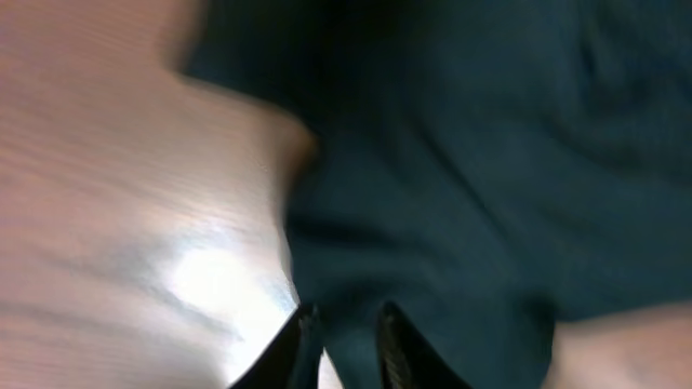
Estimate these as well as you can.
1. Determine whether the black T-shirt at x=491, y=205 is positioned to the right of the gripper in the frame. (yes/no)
Yes.
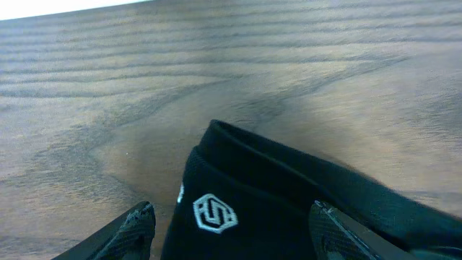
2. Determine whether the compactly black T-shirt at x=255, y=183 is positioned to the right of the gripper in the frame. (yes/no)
Yes.
